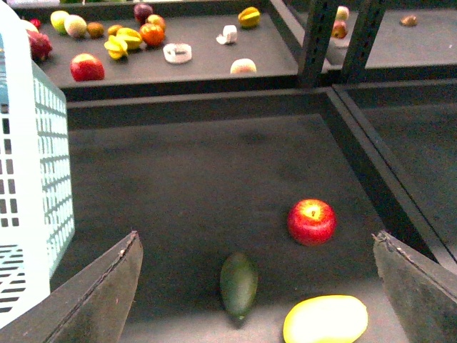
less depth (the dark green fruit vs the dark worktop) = the dark green fruit
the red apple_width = 8 cm
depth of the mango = 38 cm
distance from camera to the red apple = 47 cm
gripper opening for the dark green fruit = 6 cm
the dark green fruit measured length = 10 cm
